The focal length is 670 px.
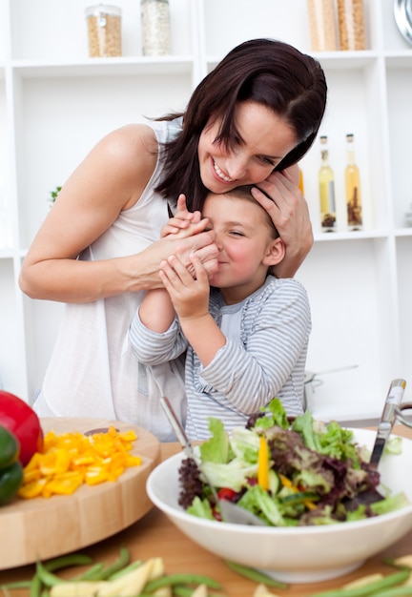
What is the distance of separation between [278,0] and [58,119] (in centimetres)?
105

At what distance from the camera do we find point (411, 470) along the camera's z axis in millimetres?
828

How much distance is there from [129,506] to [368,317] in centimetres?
233

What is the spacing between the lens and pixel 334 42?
8.80 ft

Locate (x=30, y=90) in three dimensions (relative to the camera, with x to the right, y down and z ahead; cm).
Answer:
(-72, -85, 276)

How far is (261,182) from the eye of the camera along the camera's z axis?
1.41 meters

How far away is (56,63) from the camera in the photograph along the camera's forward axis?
254 cm

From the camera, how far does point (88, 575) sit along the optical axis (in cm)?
68

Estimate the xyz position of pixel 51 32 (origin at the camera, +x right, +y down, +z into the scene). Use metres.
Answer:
(-0.63, -1.09, 2.77)

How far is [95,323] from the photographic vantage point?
1455 mm

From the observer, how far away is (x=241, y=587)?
2.18 ft

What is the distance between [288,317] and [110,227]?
1.51 feet

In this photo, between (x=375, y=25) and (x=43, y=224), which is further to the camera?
(x=375, y=25)

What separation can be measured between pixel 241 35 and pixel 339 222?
89 cm

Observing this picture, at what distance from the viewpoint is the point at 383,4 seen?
9.27ft

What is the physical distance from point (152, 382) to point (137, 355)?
84 mm

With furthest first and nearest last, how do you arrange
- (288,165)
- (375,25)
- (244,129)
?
(375,25) → (288,165) → (244,129)

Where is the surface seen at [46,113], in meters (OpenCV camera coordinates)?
(-0.66, -0.76, 2.78)

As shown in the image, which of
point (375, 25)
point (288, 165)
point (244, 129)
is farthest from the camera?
point (375, 25)

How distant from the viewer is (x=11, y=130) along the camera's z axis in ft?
8.32

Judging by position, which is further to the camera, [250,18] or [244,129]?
[250,18]

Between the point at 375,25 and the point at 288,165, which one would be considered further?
the point at 375,25

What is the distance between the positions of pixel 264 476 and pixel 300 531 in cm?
12
